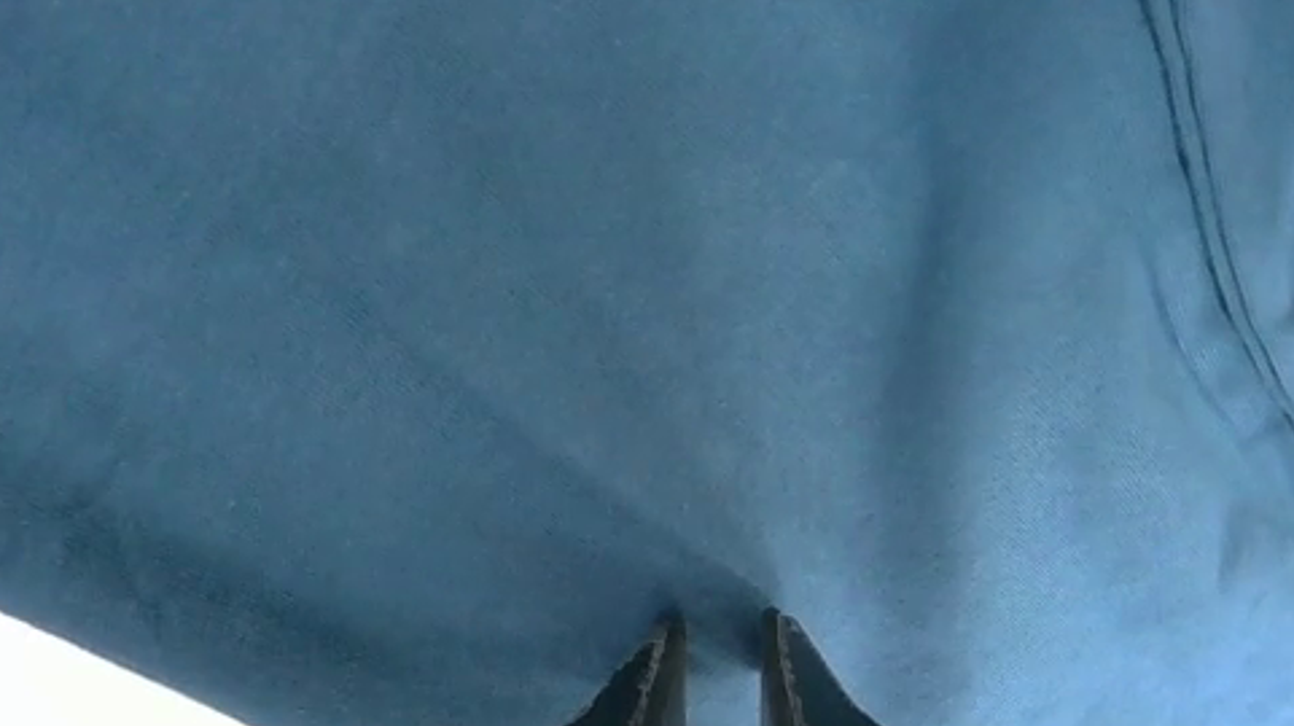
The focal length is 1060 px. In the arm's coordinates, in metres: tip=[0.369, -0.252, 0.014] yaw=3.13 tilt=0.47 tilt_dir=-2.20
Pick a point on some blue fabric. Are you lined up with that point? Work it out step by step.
Blue fabric: pixel (404, 272)
Spot straight below the gripper: (716, 638)
Offset right in the picture ≈ -0.035 m
Offset up in the picture ≈ 0.056 m
Picture right, in the arm's axes = (cos(yaw), sin(yaw)) = (cos(3.13), sin(3.13)) = (-1.000, 0.012)
Picture up, in the arm's axes = (-sin(yaw), cos(yaw)) = (-0.012, -1.000)
Move = offset right · picture right + offset up · picture up = -0.035 · (-1.000, 0.012) + 0.056 · (-0.012, -1.000) = (0.034, -0.056) m
Target = tip + move = (0.369, -0.252) + (0.034, -0.056) = (0.403, -0.308) m
Length of the move = √(0.034² + (-0.056)²) = 0.066 m
Lined up (within 0.02 m)? 0.066 ≥ 0.02, so no
